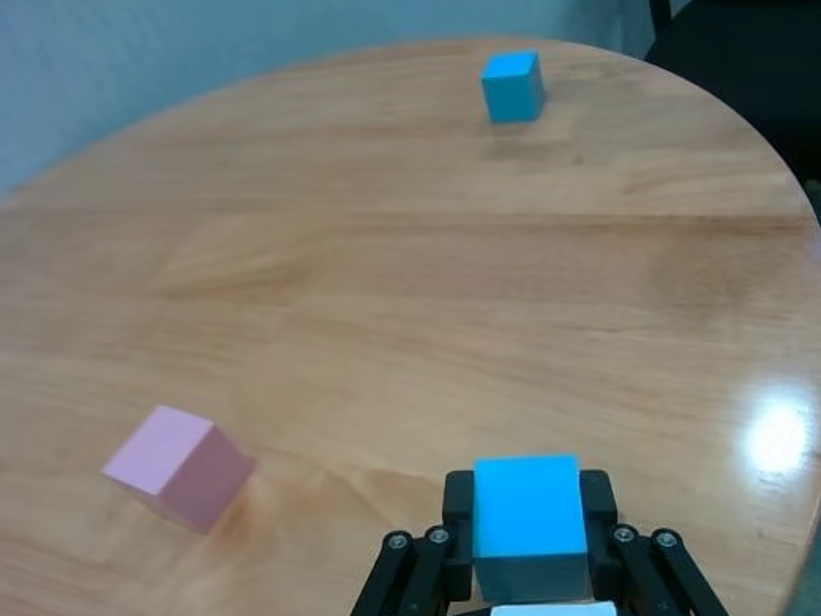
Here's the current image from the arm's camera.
### Which one is closer to the lens, the light blue block at (x=513, y=81) or the pink block at (x=183, y=468), in this image?
the pink block

### Width of the light blue block at (x=513, y=81) please.
35 mm

### The pink block at (x=183, y=468) width?
42 mm

